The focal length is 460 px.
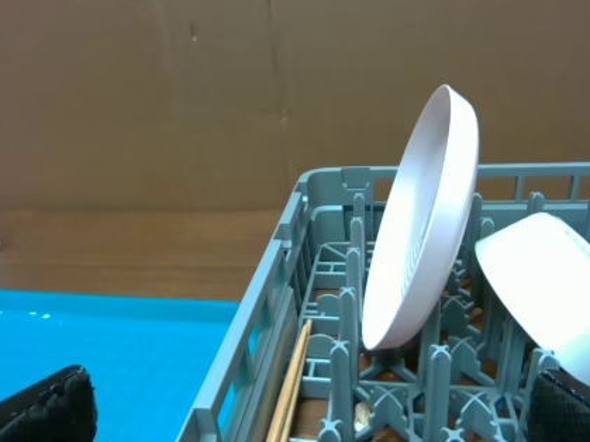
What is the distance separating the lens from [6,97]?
0.65m

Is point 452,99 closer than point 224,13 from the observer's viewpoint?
Yes

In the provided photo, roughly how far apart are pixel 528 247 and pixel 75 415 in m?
0.27

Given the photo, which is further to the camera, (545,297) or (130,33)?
(130,33)

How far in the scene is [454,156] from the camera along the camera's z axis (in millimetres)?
239

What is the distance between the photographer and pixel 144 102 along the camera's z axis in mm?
616

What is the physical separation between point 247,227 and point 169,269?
12.5 cm

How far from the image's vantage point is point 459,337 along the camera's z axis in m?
0.35

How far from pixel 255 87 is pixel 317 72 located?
81 mm

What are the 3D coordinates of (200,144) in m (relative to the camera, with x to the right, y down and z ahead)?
(-0.127, -0.104, 0.627)

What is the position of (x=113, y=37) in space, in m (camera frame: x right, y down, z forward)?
(-0.229, -0.233, 0.586)

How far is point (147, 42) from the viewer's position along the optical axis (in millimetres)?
581

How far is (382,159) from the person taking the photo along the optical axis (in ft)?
1.93

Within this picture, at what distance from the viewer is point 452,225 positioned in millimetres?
230

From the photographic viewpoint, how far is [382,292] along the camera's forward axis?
345 mm

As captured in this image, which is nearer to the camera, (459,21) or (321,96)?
(459,21)

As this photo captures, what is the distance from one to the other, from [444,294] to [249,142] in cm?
33.8

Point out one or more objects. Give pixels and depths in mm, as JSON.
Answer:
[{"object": "chopsticks", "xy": [283, 401], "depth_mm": 294}]
